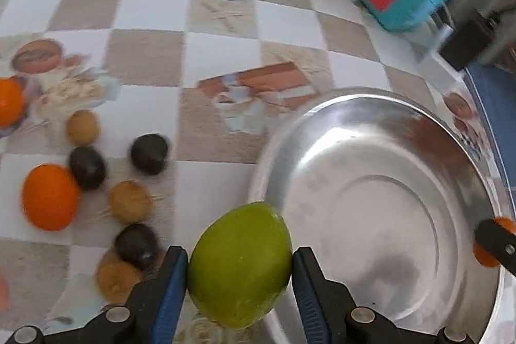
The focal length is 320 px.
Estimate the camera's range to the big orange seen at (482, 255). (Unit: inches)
6.2 in
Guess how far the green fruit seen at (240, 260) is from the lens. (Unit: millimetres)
108 mm
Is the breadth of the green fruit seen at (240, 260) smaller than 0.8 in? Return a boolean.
False
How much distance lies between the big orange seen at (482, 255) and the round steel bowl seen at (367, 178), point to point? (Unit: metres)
0.110 m
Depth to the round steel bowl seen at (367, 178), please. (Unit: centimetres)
23.7 cm
